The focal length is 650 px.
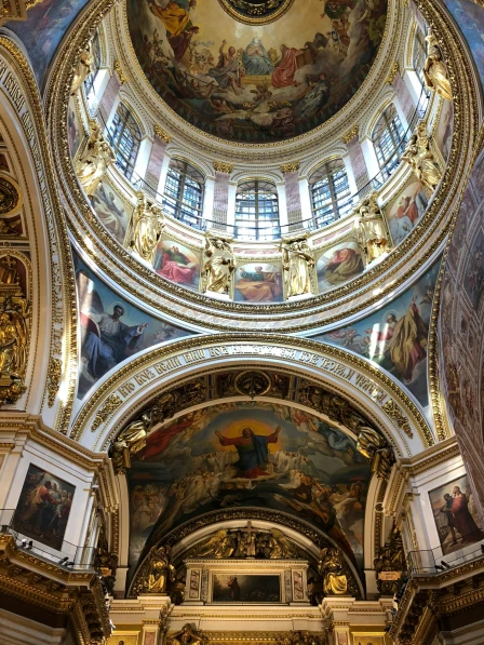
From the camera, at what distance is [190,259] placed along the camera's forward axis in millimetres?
20557

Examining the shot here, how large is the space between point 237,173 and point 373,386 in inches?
450

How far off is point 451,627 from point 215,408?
28.9 ft

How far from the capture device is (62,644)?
11650 mm

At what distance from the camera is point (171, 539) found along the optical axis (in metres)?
20.8

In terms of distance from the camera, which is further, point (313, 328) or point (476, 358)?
point (313, 328)

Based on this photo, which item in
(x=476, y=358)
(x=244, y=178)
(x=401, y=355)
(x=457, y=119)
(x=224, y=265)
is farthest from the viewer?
(x=244, y=178)

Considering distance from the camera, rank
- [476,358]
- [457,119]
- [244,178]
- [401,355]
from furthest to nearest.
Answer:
1. [244,178]
2. [401,355]
3. [457,119]
4. [476,358]

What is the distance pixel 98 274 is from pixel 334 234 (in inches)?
307

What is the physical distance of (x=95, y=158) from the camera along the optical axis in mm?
18070

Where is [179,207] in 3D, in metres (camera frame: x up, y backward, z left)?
(3.86, -22.15, 2.09)

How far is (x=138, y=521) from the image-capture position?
19732 millimetres

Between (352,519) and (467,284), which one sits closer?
(467,284)

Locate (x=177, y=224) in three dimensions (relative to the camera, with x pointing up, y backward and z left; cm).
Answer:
(314, -2101, 205)

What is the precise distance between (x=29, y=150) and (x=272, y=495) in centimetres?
1301

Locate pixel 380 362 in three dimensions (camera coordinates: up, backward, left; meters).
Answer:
(-1.06, -17.20, -3.69)

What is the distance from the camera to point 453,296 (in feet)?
44.7

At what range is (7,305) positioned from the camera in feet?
49.7

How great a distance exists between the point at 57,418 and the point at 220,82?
1625 centimetres

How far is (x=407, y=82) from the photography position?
20694mm

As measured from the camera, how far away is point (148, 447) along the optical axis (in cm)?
1830

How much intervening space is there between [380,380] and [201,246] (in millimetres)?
7566

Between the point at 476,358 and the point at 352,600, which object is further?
the point at 352,600
